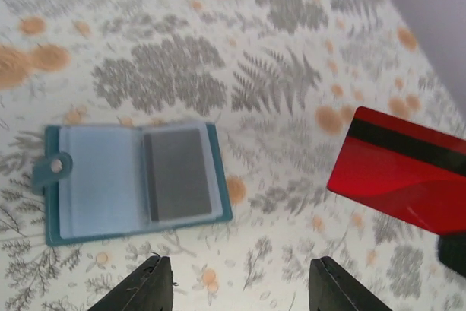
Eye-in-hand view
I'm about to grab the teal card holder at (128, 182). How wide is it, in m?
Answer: 0.099 meters.
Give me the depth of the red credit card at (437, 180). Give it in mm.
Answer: 169 millimeters.
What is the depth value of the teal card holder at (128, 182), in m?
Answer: 0.289 meters.
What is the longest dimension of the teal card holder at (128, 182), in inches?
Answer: 6.4 inches.
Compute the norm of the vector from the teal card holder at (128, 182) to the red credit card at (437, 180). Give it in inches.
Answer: 9.1 inches.
